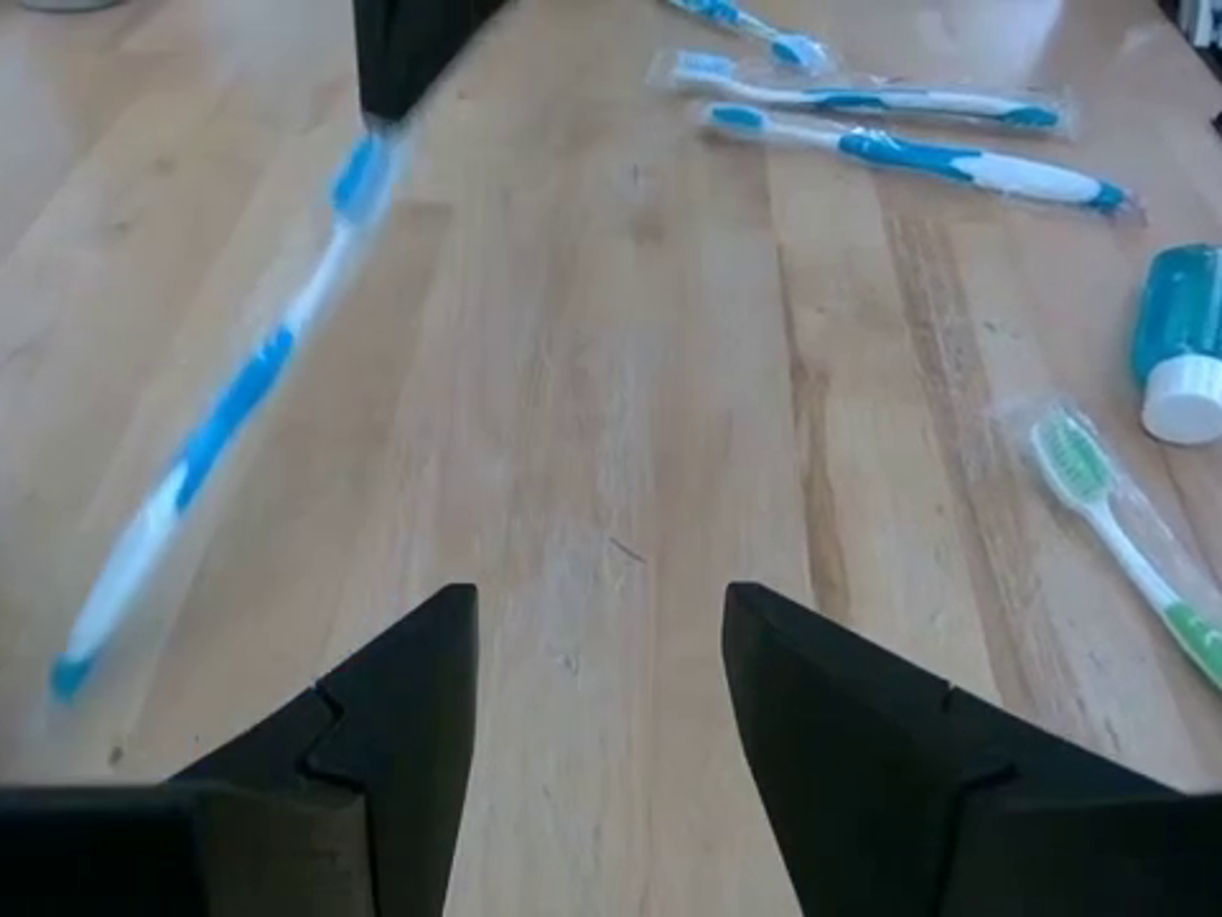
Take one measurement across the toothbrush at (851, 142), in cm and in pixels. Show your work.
True size ≈ 19.5 cm
Edges: (696, 110), (1135, 201)
Size in the image = √((1135 - 696)² + (201 - 110)²) = 448 px
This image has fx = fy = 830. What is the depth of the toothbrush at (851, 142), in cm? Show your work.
Depth = focal length × true size / size in the image = 830 × 19.5 / 448 = 36.1 cm
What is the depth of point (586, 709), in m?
0.223
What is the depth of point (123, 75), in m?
0.450
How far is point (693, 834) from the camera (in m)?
0.202
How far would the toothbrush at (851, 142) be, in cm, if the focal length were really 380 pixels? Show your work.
Depth = focal length × true size / size in the image = 380 × 19.5 / 448 = 16.5 cm
